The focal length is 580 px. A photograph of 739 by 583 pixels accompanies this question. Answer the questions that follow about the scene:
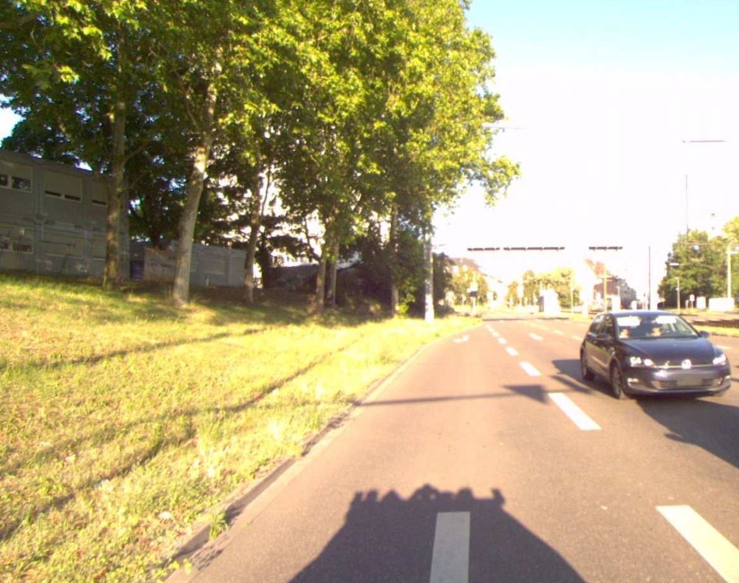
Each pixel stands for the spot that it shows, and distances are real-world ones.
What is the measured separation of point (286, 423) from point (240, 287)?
35170 millimetres

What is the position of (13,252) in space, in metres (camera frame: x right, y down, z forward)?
(-15.68, -1.70, 29.82)

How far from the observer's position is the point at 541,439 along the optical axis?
7014mm

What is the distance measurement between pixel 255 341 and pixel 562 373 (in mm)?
9161

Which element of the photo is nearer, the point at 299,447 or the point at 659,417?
the point at 299,447

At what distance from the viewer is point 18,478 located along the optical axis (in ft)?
19.0

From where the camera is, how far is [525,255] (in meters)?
40.8

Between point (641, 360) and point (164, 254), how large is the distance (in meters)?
32.1

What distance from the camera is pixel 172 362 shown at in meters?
12.6

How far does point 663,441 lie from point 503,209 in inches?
1347

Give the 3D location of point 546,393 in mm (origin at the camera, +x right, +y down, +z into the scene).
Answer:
(3483, 1949, 10612)

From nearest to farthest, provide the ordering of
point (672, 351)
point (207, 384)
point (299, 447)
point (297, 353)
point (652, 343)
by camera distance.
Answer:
point (299, 447) < point (672, 351) < point (652, 343) < point (207, 384) < point (297, 353)

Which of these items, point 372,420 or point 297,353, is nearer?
point 372,420

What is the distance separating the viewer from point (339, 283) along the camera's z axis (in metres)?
52.8

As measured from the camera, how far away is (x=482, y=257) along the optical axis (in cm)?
4140

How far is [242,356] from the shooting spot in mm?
15229

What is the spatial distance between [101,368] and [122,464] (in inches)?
187

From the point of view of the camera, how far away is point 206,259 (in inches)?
1597

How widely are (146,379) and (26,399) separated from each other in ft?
7.85

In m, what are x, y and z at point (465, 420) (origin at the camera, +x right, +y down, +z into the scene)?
(1.50, 1.94, 8.49)

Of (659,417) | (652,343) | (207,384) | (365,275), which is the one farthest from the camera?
(365,275)

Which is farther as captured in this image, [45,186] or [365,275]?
[365,275]

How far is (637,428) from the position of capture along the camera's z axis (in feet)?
23.7
